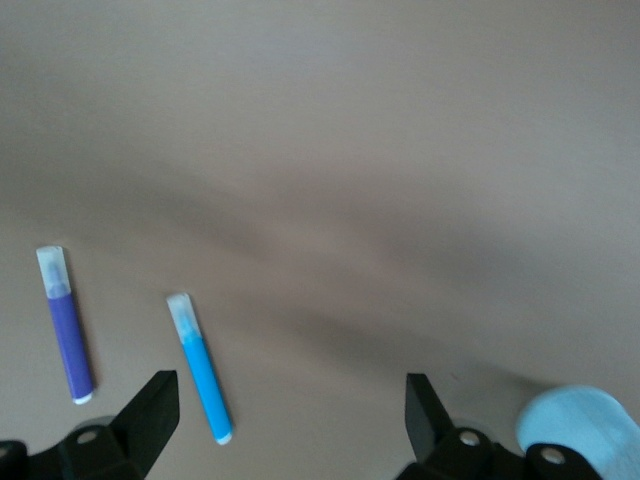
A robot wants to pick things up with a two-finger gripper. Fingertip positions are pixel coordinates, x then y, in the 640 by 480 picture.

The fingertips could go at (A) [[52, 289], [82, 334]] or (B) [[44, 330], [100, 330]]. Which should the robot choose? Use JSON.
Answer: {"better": "B", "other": "too_narrow"}

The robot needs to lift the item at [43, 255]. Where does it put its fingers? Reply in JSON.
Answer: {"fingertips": [[49, 326], [93, 327]]}

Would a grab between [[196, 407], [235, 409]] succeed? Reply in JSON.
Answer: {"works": true}

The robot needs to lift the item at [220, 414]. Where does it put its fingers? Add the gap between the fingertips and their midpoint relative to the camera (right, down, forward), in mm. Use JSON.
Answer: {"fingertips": [[184, 379], [227, 374]], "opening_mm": 36, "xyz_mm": [-92, 107, 304]}

